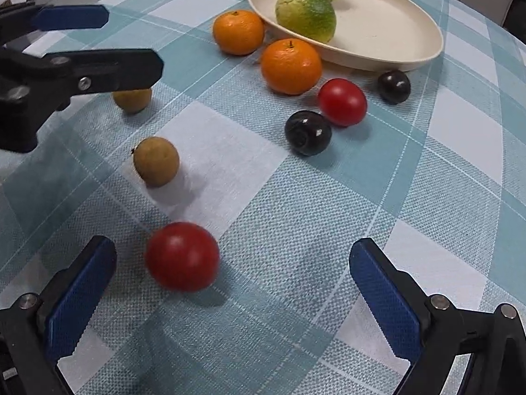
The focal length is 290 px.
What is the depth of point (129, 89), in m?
0.12
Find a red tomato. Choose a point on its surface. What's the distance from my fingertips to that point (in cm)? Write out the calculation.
Where the fingertips would meet: pixel (234, 242), depth ≈ 12.9 cm
Red tomato: pixel (181, 257), depth ≈ 10.7 cm
Ahead = object depth - fingertip depth = 10.7 - 12.9 = -2.2 cm
Right of the fingertips ≈ -2.1 cm
Down from the fingertips ≈ 0.1 cm
Distance = sqrt(ahead^2 + right^2 + down^2) = sqrt((-2.2)^2 + (-2.1)^2 + 0.1^2) = 3.0 cm
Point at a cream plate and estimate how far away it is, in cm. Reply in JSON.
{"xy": [382, 30], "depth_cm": 24.0}
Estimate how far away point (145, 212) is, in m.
0.15
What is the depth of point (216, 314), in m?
0.12
